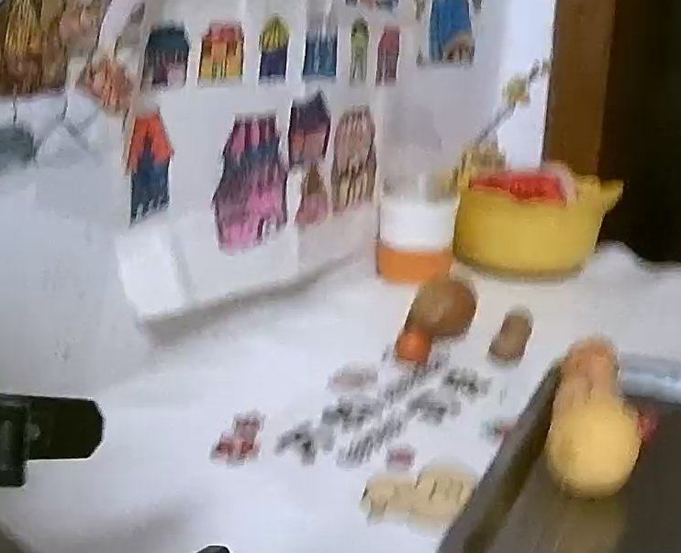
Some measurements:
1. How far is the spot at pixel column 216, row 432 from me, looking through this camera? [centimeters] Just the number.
45.1
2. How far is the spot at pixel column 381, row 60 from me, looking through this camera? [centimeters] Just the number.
68.7
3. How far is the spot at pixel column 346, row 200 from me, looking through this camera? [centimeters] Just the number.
68.4
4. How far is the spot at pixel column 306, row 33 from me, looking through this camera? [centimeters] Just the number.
58.5
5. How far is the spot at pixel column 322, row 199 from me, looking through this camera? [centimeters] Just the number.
64.7
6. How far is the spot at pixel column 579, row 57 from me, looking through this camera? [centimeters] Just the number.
82.2
